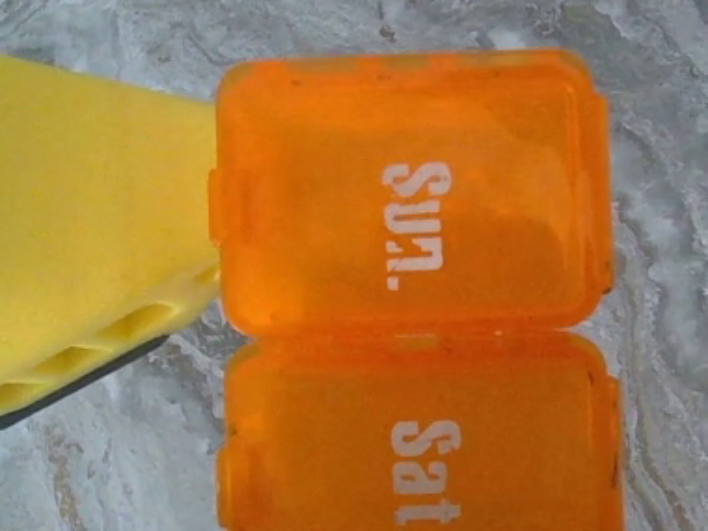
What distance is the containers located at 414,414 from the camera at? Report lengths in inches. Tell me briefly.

Depth: 2.8 inches.

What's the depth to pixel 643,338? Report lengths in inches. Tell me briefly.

Close to 8.9 inches.

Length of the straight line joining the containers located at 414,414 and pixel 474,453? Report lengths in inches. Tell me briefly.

They're about 0.3 inches apart.

